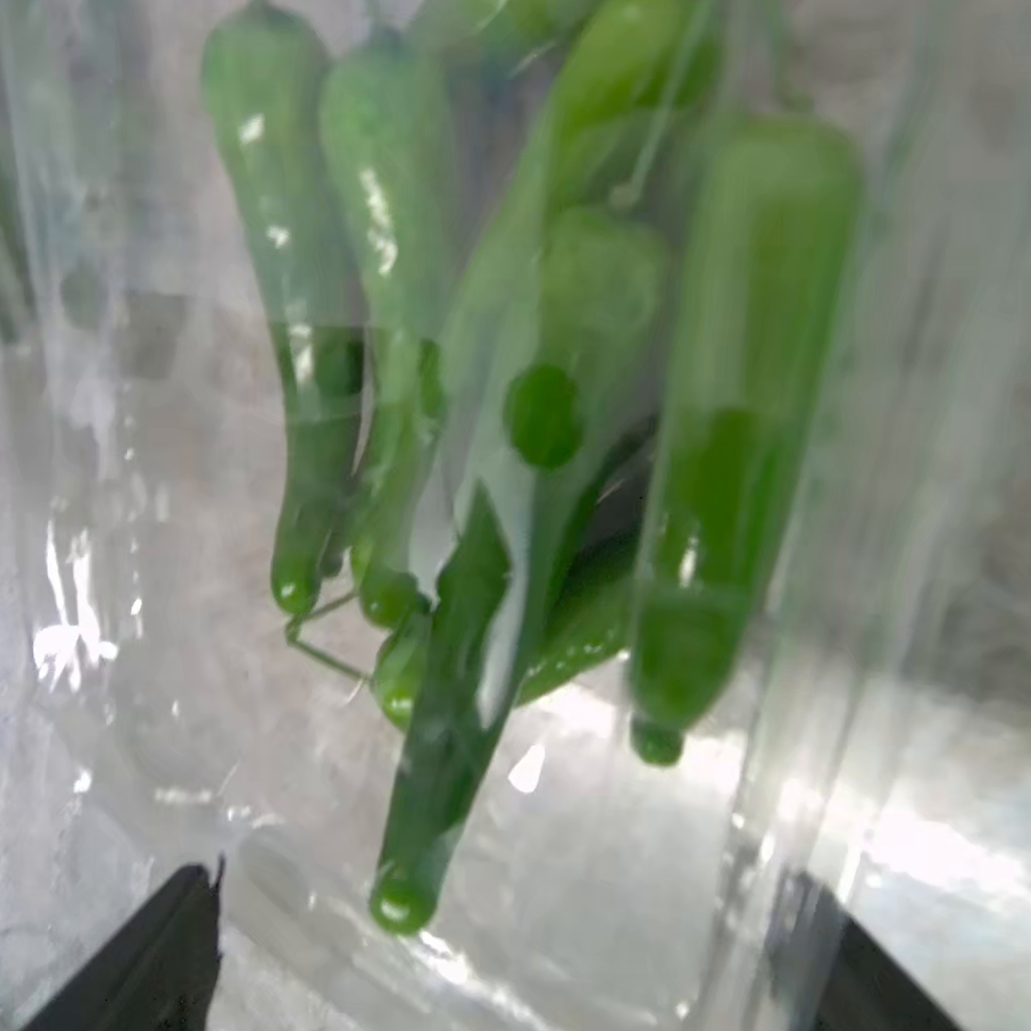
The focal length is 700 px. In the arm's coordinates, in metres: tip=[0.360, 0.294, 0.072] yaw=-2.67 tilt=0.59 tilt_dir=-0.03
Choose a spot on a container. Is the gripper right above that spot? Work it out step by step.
Container: pixel (579, 996)
Spot straight below the gripper: (659, 716)
Offset right in the image ≈ -0.016 m
Offset up in the image ≈ -0.074 m
Image right, in the arm's axes = (cos(yaw), sin(yaw)) = (cos(-2.67), sin(-2.67)) = (-0.891, -0.454)
Image up, in the arm's axes = (-sin(yaw), cos(yaw)) = (0.454, -0.891)
Move = offset right · image right + offset up · image up = -0.016 · (-0.891, -0.454) + (-0.074) · (0.454, -0.891) = (-0.019, 0.073) m
New position = tip + move = (0.360, 0.294) + (-0.019, 0.073) = (0.341, 0.367) m
Length of the move = √((-0.019)² + 0.073²) = 0.075 m
Lined up (within 0.02 m)? 0.075 ≥ 0.02, so no
